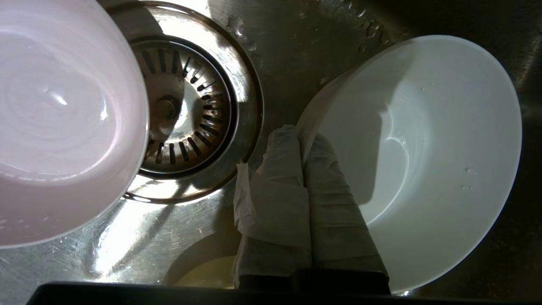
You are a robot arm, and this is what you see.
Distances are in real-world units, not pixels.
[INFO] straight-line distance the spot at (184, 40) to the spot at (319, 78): 10.3 cm
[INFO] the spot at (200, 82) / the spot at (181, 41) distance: 2.7 cm
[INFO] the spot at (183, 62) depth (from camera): 17.4 cm
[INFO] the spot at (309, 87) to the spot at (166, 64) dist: 10.7 cm
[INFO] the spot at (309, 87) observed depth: 21.6 cm
